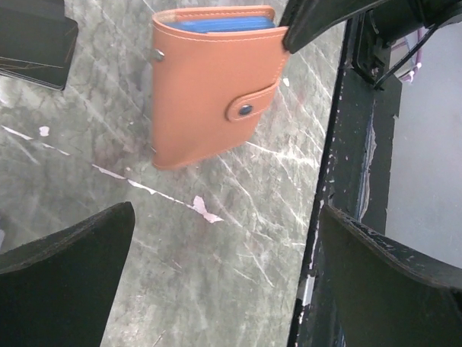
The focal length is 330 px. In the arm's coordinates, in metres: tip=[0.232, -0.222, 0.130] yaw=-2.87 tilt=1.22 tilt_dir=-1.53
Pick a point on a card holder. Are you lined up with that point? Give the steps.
Card holder: at (216, 69)
Where the gripper would land if lowered vertically: (144, 230)
Gap right in the image ≈ -0.004 m
Gap up in the image ≈ 0.077 m
Image right, in the arm's axes = (cos(yaw), sin(yaw)) = (cos(-2.87), sin(-2.87)) = (-0.963, -0.268)
Image up, in the arm's axes = (-sin(yaw), cos(yaw)) = (0.268, -0.963)
Move = gap right × image right + gap up × image up = -0.004 × (-0.963, -0.268) + 0.077 × (0.268, -0.963) = (0.024, -0.073) m
Goal = tip + move = (0.232, -0.222) + (0.024, -0.073) = (0.256, -0.295) m
Distance to move = √(0.024² + (-0.073)²) = 0.077 m
Lined up (within 0.02 m)? 0.077 ≥ 0.02, so no
